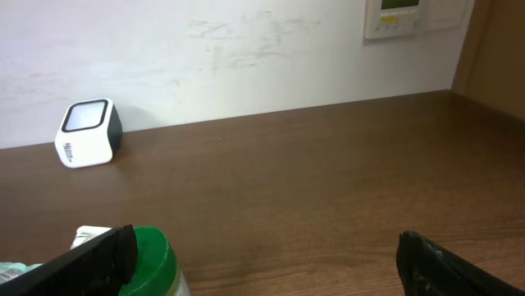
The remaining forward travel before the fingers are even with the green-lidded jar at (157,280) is 60 millimeters.
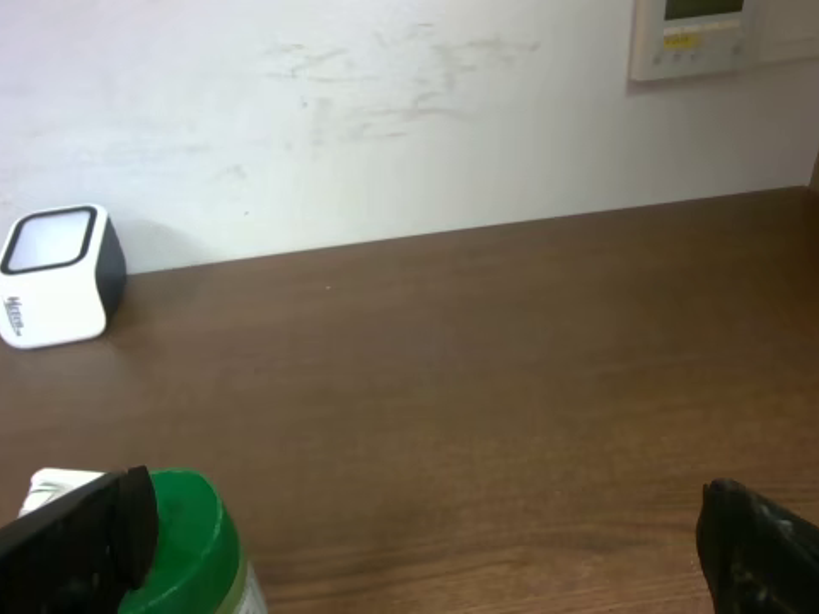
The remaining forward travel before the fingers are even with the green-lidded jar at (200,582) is 60 millimeters.
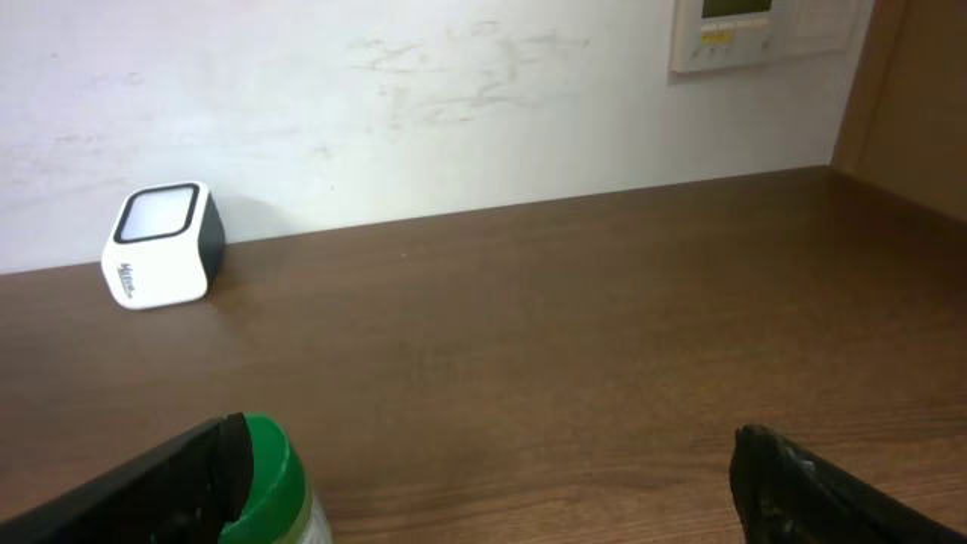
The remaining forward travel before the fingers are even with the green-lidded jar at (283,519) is 57 millimeters.
